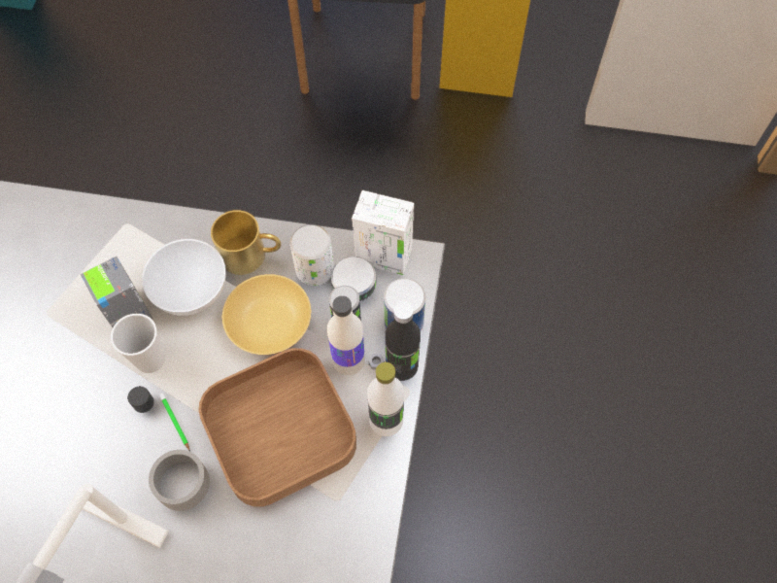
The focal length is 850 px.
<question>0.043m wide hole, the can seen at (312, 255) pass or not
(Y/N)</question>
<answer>N.</answer>
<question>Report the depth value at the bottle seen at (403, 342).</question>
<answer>1.4m, roughly.</answer>
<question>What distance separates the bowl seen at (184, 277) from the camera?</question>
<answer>It's roughly 1.6m from the lens.</answer>
